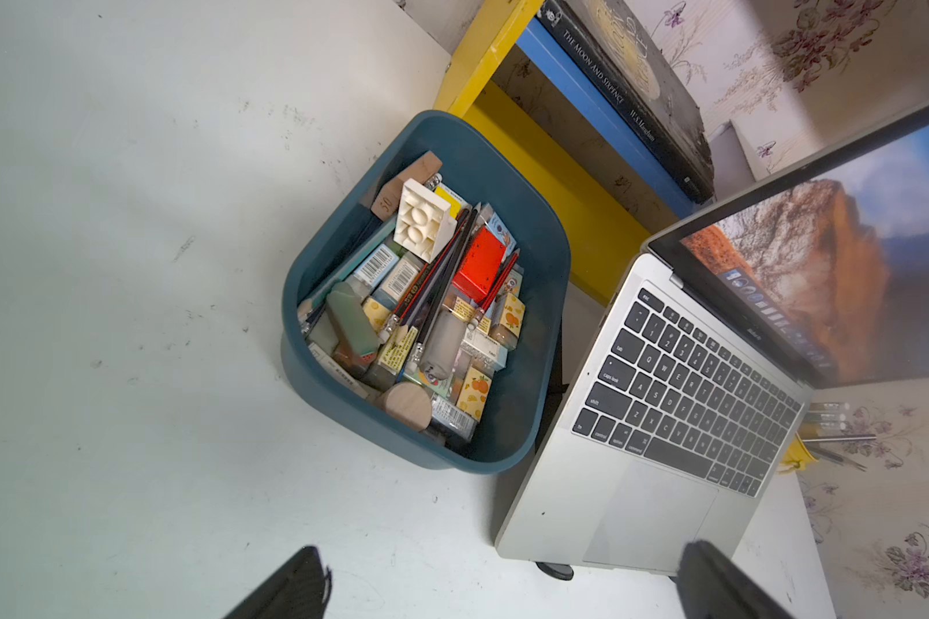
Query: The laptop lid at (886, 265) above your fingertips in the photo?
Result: Yes.
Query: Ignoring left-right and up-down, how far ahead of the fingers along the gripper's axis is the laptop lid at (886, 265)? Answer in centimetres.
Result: Approximately 18.3 centimeters.
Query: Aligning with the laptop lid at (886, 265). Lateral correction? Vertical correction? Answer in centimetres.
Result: Right by 24.5 centimeters, up by 1.6 centimeters.
